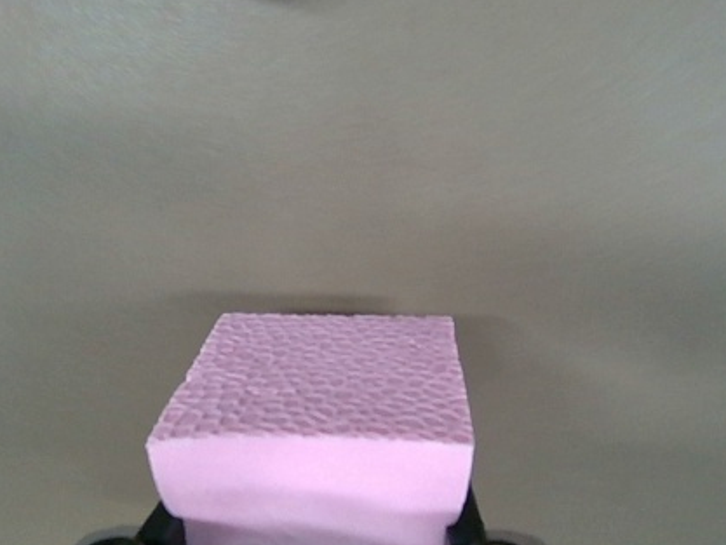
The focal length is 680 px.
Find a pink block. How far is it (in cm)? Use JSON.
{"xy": [312, 441], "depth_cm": 11.6}
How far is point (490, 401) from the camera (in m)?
0.21
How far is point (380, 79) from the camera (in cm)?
19.4
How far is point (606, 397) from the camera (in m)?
0.21
